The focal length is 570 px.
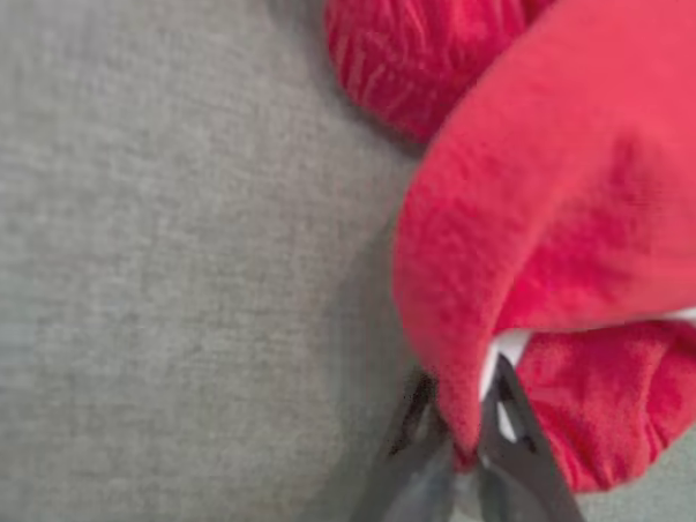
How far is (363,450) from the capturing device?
0.107m

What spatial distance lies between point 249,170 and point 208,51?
23 millimetres

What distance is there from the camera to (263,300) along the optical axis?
0.107m

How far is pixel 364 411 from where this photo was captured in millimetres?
109

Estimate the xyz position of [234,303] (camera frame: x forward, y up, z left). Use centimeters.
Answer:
(10.4, -0.8, 1.9)

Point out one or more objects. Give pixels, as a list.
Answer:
- garment [663,151]

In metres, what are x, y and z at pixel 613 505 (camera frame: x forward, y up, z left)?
(0.136, -0.066, -0.070)

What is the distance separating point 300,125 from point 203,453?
0.209ft

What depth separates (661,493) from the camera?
143 mm

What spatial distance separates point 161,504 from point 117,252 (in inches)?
1.57

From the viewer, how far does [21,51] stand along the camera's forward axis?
0.101m

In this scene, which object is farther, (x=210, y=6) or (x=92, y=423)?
(x=210, y=6)

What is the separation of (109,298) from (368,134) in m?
0.060

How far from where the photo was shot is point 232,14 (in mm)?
119

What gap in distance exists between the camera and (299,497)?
0.329 ft

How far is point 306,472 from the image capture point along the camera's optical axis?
0.102m

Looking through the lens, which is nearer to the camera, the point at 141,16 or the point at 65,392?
the point at 65,392
